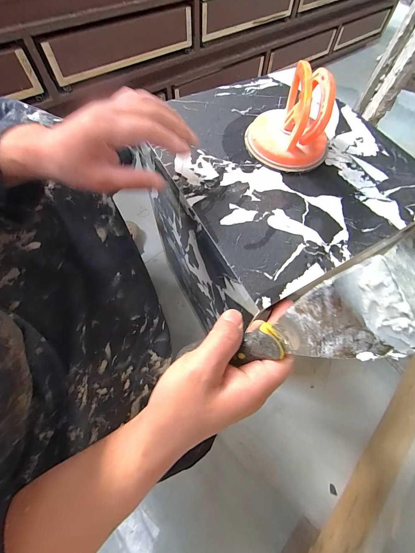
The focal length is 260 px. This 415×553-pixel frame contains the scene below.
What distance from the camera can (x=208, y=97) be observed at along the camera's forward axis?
15.61 inches

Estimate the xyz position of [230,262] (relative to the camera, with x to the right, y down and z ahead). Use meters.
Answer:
(0.025, -0.017, 0.276)

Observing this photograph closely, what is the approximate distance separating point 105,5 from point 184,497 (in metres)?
1.192

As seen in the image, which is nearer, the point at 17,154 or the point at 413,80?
the point at 17,154

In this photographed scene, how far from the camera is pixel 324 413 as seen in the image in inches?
24.82

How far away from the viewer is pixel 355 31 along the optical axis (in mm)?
1154

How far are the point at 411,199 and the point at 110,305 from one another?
0.475 metres

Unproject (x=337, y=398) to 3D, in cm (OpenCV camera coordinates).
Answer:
(33.3, 30.3, 67.0)

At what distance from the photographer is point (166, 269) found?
2.818 ft

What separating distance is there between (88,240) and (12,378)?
0.205 metres

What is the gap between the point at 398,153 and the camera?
350mm

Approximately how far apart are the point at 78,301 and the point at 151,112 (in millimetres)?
323

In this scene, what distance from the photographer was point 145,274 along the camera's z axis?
1.775ft

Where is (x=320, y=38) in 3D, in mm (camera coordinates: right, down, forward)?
(531, -1123, 1102)

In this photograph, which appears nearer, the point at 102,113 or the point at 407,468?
the point at 102,113

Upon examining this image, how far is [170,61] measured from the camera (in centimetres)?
86.4

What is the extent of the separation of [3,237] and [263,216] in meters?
0.365

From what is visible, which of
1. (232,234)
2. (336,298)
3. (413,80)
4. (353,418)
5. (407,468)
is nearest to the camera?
(336,298)

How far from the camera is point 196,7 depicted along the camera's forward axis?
2.474 feet

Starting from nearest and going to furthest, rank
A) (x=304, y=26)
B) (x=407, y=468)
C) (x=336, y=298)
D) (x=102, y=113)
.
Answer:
(x=336, y=298) < (x=102, y=113) < (x=407, y=468) < (x=304, y=26)

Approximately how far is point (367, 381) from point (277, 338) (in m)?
0.625

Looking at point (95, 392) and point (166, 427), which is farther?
point (95, 392)

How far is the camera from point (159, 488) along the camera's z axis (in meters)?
0.620
